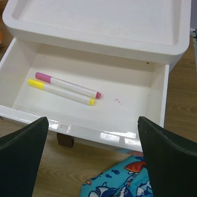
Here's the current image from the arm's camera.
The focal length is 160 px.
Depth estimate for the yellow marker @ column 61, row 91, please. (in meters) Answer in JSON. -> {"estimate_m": 0.281}
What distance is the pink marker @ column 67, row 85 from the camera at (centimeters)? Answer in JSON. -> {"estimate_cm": 28.0}
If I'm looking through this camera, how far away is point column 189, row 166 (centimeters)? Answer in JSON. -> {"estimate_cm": 6.4}
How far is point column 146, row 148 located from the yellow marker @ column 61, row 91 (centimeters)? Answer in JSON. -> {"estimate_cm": 19.6}
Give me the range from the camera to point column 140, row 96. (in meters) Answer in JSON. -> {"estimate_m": 0.285}
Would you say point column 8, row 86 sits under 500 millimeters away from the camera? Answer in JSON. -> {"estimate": true}
